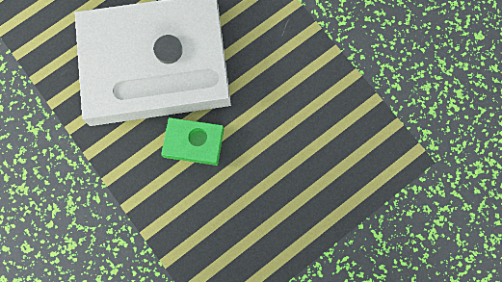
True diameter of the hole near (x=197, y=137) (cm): 2.1 centimetres
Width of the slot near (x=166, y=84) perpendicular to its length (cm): 2.2 centimetres
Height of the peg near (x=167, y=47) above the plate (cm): 1.0 centimetres
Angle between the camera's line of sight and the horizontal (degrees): 77°
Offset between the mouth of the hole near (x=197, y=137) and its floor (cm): 1.3 centimetres
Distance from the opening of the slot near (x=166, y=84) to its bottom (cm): 0.4 centimetres
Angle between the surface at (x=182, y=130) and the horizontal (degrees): 0°
